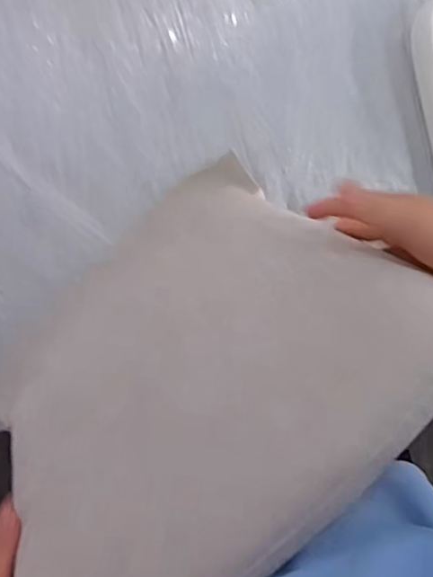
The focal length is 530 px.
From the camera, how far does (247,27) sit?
2.288ft

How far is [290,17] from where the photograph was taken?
27.60 inches

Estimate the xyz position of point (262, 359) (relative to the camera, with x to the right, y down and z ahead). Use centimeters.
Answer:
(3.6, 5.6, 43.4)

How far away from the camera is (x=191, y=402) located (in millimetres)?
453

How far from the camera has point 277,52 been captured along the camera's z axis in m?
0.704

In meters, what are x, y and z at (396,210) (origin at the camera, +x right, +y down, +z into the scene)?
(0.134, -0.059, 0.414)

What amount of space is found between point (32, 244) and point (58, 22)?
11.95 inches

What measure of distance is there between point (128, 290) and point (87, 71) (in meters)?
0.306

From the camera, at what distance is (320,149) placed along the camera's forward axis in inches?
28.17

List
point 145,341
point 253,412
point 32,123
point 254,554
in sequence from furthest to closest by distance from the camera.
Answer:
point 32,123 → point 145,341 → point 253,412 → point 254,554

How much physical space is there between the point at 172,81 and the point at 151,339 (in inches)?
14.49

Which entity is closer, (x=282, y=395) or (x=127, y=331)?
(x=282, y=395)

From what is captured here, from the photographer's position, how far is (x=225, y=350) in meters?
0.466

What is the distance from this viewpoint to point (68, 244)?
698mm

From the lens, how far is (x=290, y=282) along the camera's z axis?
0.478 meters

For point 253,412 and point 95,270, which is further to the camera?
point 95,270

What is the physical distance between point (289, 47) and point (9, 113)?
0.385m

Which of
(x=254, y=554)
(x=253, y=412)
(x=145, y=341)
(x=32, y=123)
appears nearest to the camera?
(x=254, y=554)

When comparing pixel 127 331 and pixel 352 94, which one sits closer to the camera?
pixel 127 331

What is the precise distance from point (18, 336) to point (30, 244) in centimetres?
12.6

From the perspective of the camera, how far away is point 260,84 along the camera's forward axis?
0.706 meters

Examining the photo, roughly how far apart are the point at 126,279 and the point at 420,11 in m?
0.521

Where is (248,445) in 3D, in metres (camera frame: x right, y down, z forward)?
(0.022, 0.113, 0.397)
